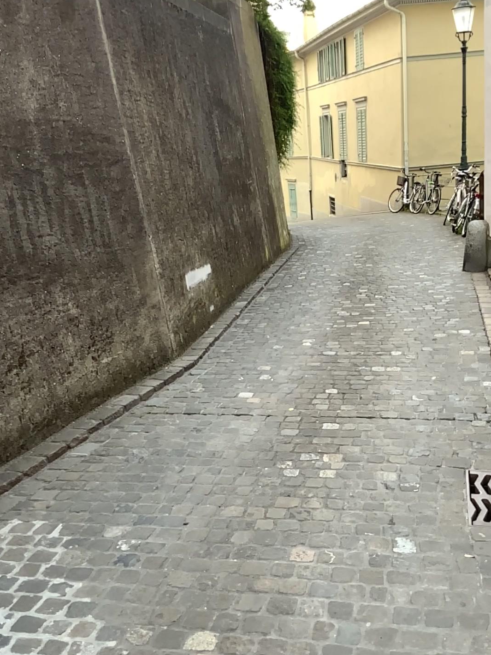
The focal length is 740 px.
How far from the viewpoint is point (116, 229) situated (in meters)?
4.81

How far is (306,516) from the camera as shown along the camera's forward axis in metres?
2.95

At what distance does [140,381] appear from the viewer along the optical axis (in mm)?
4902

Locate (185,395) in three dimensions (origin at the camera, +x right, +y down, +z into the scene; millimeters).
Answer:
(-371, 425, 4585)

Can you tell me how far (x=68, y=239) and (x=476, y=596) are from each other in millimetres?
2961

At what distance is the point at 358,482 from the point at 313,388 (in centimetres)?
133

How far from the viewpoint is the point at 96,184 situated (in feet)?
15.1

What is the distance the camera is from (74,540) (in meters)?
2.87

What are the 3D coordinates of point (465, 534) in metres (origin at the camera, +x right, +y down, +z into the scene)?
(0.84, 0.78, 2.73)

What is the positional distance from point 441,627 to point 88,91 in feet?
12.4

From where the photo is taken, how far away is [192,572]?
260 centimetres

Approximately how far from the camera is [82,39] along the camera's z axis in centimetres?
466

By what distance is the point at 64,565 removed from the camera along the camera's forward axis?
2.69 m

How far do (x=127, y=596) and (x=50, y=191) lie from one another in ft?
8.10

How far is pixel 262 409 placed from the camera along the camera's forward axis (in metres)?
4.23

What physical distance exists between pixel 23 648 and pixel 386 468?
177 centimetres

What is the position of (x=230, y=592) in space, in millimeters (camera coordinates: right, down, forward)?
(-50, 899, 2458)
